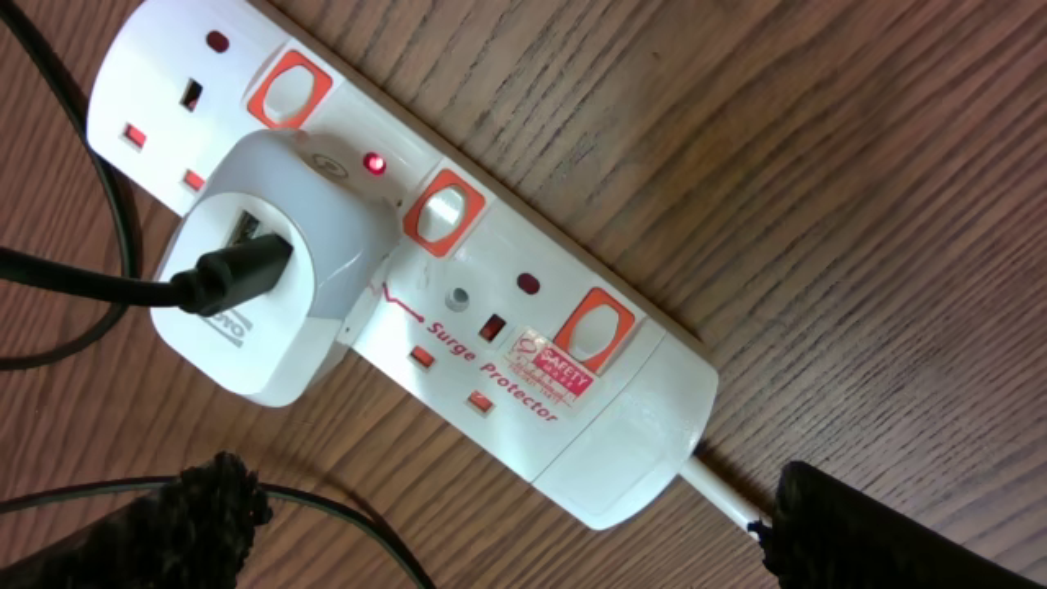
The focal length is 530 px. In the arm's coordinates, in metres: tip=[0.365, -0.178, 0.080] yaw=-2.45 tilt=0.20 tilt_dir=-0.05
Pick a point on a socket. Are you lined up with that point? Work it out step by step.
Socket: at (540, 352)
Where the gripper would land: (551, 350)
Offset right in the image ≈ -0.003 m
Offset up in the image ≈ 0.000 m
Image right, in the arm's axes = (cos(yaw), sin(yaw)) = (cos(-2.45), sin(-2.45)) = (-0.770, -0.638)
Image up, in the arm's axes = (-sin(yaw), cos(yaw)) = (0.638, -0.770)
Move = offset right × image right + offset up × image up = -0.003 × (-0.770, -0.638) + 0.000 × (0.638, -0.770) = (0.002, 0.002) m
Target = tip + move = (0.365, -0.178) + (0.002, 0.002) = (0.367, -0.176) m
Distance to move = √(0.002² + 0.002²) = 0.003 m
Lined up (within 0.02 m)? 0.003 < 0.02, so yes
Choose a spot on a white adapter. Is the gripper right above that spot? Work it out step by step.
White adapter: at (298, 341)
Where the gripper would land: (551, 350)
Offset right in the image ≈ -0.060 m
Offset up in the image ≈ 0.011 m
Image right, in the arm's axes = (cos(yaw), sin(yaw)) = (cos(-2.45), sin(-2.45)) = (-0.770, -0.638)
Image up, in the arm's axes = (-sin(yaw), cos(yaw)) = (0.638, -0.770)
Move = offset right × image right + offset up × image up = -0.060 × (-0.770, -0.638) + 0.011 × (0.638, -0.770) = (0.053, 0.030) m
Target = tip + move = (0.365, -0.178) + (0.053, 0.030) = (0.418, -0.148) m
Distance to move = √(0.053² + 0.030²) = 0.061 m
Lined up (within 0.02 m)? 0.061 ≥ 0.02, so no
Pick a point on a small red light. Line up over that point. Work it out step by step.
Small red light: at (377, 166)
Where the gripper would land: (551, 350)
Offset right in the image ≈ -0.050 m
Offset up in the image ≈ 0.051 m
Image right, in the arm's axes = (cos(yaw), sin(yaw)) = (cos(-2.45), sin(-2.45)) = (-0.770, -0.638)
Image up, in the arm's axes = (-sin(yaw), cos(yaw)) = (0.638, -0.770)
Move = offset right × image right + offset up × image up = -0.050 × (-0.770, -0.638) + 0.051 × (0.638, -0.770) = (0.071, -0.007) m
Target = tip + move = (0.365, -0.178) + (0.071, -0.007) = (0.436, -0.185) m
Distance to move = √(0.071² + (-0.007)²) = 0.071 m
Lined up before moving (within 0.02 m)? 0.071 ≥ 0.02, so no
